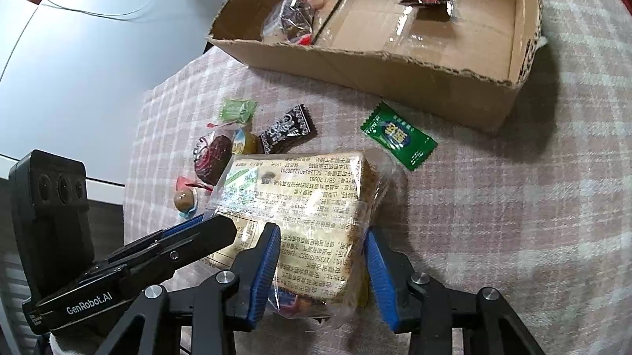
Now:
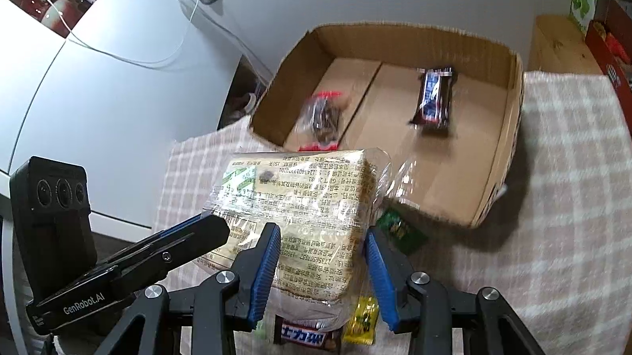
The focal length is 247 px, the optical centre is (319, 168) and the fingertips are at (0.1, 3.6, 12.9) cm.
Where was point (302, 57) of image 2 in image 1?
out of view
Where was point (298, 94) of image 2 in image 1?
[268, 1]
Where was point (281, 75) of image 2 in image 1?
out of view
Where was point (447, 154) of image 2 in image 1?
[452, 35]
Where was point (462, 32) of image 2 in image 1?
out of view
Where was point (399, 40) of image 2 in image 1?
out of view
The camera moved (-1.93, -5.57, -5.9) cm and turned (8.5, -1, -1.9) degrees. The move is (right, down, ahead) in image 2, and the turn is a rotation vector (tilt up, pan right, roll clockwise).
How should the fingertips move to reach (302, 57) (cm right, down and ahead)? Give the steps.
In image 1: out of view, so can't triangulate
Estimated depth ≈ 29.9 cm
Right of the camera ≈ -2.2 cm
Down from the camera ≈ -14.6 cm
Offset = (right, down, depth) − fingertips = (-2.2, -14.6, 29.9) − (0.1, 3.6, 12.9) = (-2.3, -18.2, 17.0) cm
Would the fingertips close on that exact spot? no
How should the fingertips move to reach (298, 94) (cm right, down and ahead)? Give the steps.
In image 1: (268, 1)
Lens distortion: too large to triangulate
Estimated depth ≈ 31.2 cm
Right of the camera ≈ -2.7 cm
Down from the camera ≈ -9.8 cm
Offset = (right, down, depth) − fingertips = (-2.7, -9.8, 31.2) − (0.1, 3.6, 12.9) = (-2.8, -13.4, 18.3) cm
Would the fingertips close on that exact spot? no
